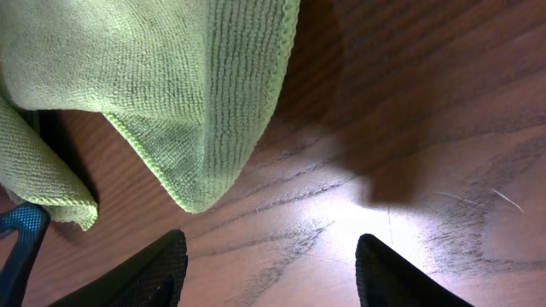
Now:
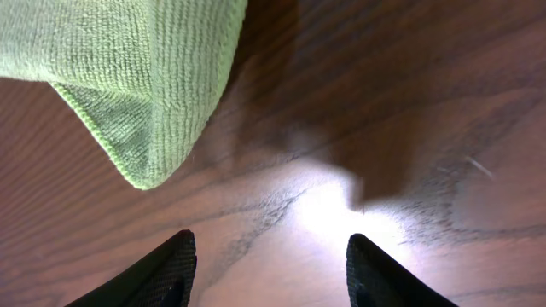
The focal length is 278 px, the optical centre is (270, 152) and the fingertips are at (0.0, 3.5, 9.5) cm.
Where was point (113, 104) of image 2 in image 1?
[163, 133]
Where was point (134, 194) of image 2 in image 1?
[172, 224]
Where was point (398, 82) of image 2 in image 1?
[421, 120]
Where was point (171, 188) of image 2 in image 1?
[207, 218]
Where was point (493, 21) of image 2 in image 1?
[510, 65]
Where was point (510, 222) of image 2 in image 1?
[543, 253]
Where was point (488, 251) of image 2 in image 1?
[522, 282]
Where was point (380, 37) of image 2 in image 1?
[403, 81]
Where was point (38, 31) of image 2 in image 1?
[104, 69]
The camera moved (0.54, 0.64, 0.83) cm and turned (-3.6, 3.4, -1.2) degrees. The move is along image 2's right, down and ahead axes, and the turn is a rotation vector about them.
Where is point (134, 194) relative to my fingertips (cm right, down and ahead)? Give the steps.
Same point in image 1: (172, 224)
Lens distortion: small
With the camera's turn undone = (172, 224) rotated by (3.6, -3.4, 1.2) degrees = (153, 205)
Parallax in x = 153 − 134 = 19 px
Pixels from centre = 153 − 270 = -117 px
Depth = (focal length × move right − pixels from centre × move ahead) / parallax = (278 × 0.54 − (-117) × 0.83) / 19 = (150.12 − (-97.11)) / 19 = 247.23 / 19 = 13.0 cm
Right of the camera = (x − centre x) × depth / focal length = (134 − 270) × 13.0 / 278 = -6.4 cm
Down from the camera = (y − centre y) × depth / focal length = (194 − 152) × 13.0 / 278 = 2.0 cm
From the fingertips = (right, down, depth) − fingertips = (-6.4, 2.0, 13.0) − (0.0, 3.5, 9.5) = (-6.4, -1.5, 3.5) cm
If I closed now, would that point be between the fingertips? no
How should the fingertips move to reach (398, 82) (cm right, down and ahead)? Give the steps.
Same point in image 1: (421, 120)
Lens distortion: small
With the camera's turn undone = (421, 120) rotated by (3.6, -3.4, 1.2) degrees = (402, 106)
Parallax in y = 106 − 82 = 24 px
Pixels from centre = 106 − 152 = -46 px
Depth = (focal length × move down − pixels from centre × move ahead) / parallax = (278 × 0.64 − (-46) × 0.83) / 24 = (177.92 − (-38.18)) / 24 = 216.1 / 24 = 9.0 cm
Right of the camera = (x − centre x) × depth / focal length = (398 − 270) × 9.0 / 278 = 4.1 cm
Down from the camera = (y − centre y) × depth / focal length = (82 − 152) × 9.0 / 278 = -2.3 cm
From the fingertips = (right, down, depth) − fingertips = (4.1, -2.3, 9.0) − (0.0, 3.5, 9.5) = (4.1, -5.8, -0.5) cm
If I closed now, would that point be between the fingertips? no
